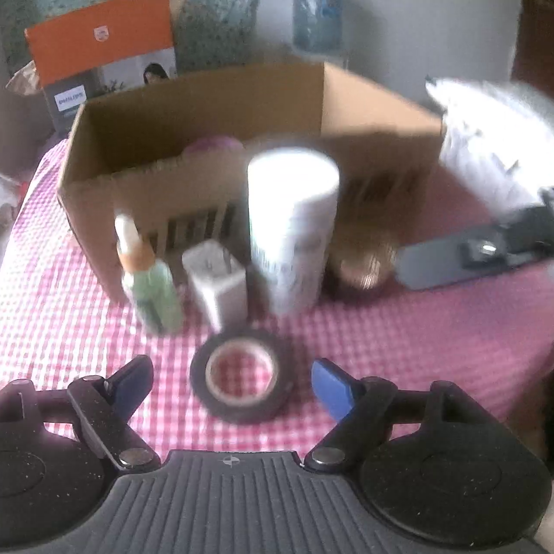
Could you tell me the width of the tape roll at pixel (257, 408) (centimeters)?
6.1 cm
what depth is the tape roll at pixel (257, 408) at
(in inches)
6.9 in
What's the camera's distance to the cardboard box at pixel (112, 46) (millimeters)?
672 mm
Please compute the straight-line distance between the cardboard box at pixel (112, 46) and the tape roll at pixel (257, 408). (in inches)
37.5 in
